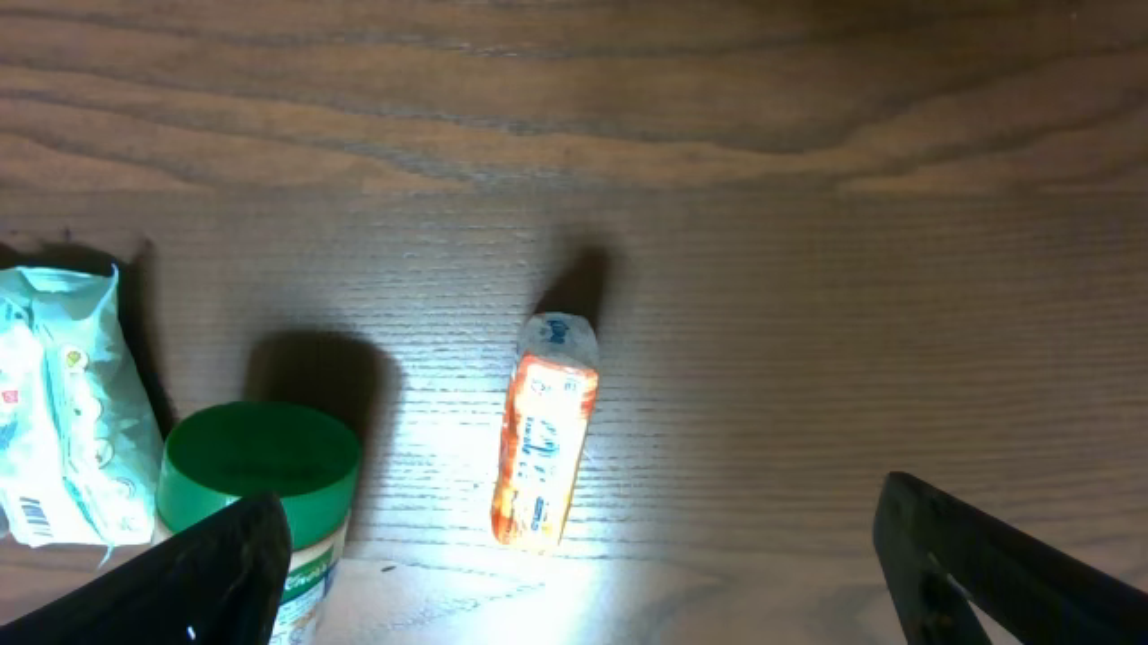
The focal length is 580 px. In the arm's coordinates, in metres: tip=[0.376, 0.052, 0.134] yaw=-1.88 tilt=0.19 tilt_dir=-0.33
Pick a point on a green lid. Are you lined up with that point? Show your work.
Green lid: at (244, 448)
Going straight down, the gripper lands at: (569, 359)
Gap right in the picture ≈ -0.116 m
Gap up in the picture ≈ -0.038 m
Picture right, in the arm's axes = (cos(yaw), sin(yaw)) = (cos(-1.88), sin(-1.88)) = (-0.304, -0.953)
Picture up, in the arm's axes = (-sin(yaw), cos(yaw)) = (0.953, -0.304)
Move = gap right × picture right + gap up × picture up = -0.116 × (-0.304, -0.953) + (-0.038) × (0.953, -0.304) = (-0.001, 0.122) m
Target = tip + move = (0.376, 0.052) + (-0.001, 0.122) = (0.375, 0.174) m
Length of the move = √((-0.001)² + 0.122²) = 0.122 m
Lined up (within 0.02 m)? 0.122 ≥ 0.02, so no
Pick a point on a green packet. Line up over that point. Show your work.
Green packet: at (78, 420)
Going straight down, the gripper lands at: (569, 359)
Gap right in the picture ≈ -0.186 m
Gap up in the picture ≈ -0.032 m
Picture right, in the arm's axes = (cos(yaw), sin(yaw)) = (cos(-1.88), sin(-1.88)) = (-0.304, -0.953)
Picture up, in the arm's axes = (-sin(yaw), cos(yaw)) = (0.953, -0.304)
Move = gap right × picture right + gap up × picture up = -0.186 × (-0.304, -0.953) + (-0.032) × (0.953, -0.304) = (0.026, 0.187) m
Target = tip + move = (0.376, 0.052) + (0.026, 0.187) = (0.402, 0.239) m
Length of the move = √(0.026² + 0.187²) = 0.189 m
Already lined up (within 0.02 m)? 0.189 ≥ 0.02, so no
